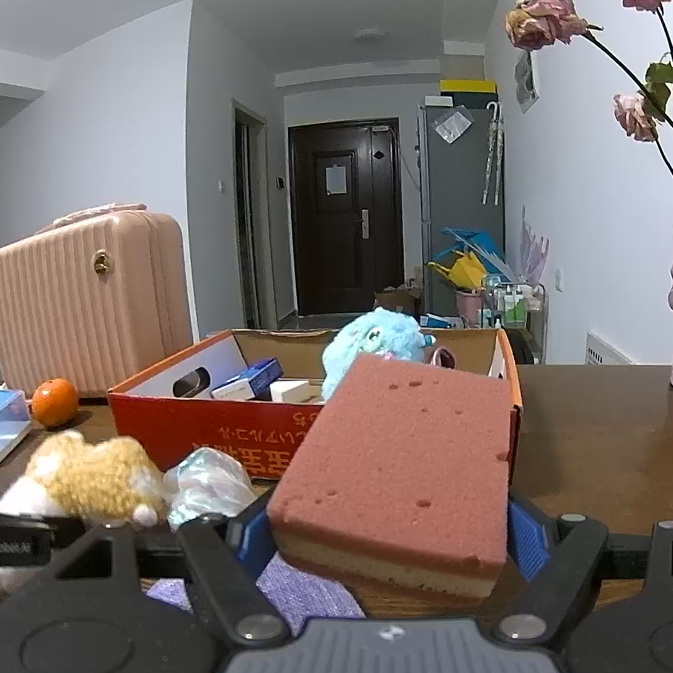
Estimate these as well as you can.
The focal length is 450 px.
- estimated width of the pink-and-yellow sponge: 6.4 centimetres
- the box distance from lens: 31.2 centimetres
